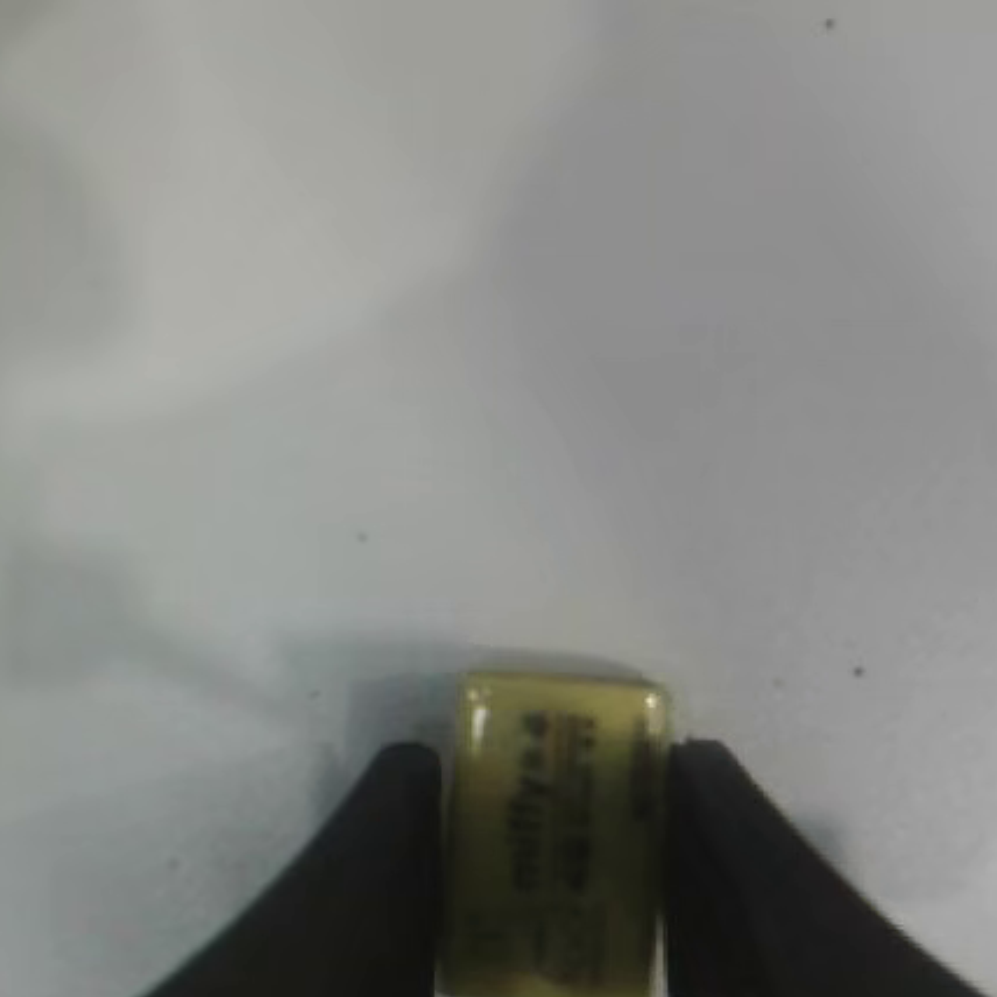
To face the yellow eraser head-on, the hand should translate 0.0 centimetres right and 0.9 centimetres up.
